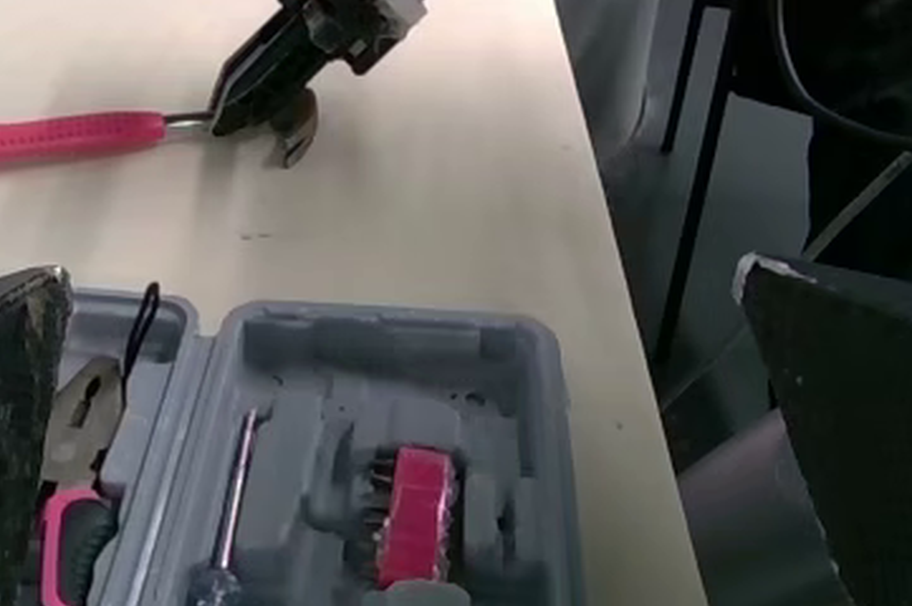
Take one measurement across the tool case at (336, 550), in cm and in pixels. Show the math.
Actual span ≈ 13.1 cm
Edges: (104, 550), (579, 550)
Span in pixels = 579 − 104 = 475 px
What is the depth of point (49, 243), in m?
0.413
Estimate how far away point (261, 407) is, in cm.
31.7
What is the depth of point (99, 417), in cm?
31.5
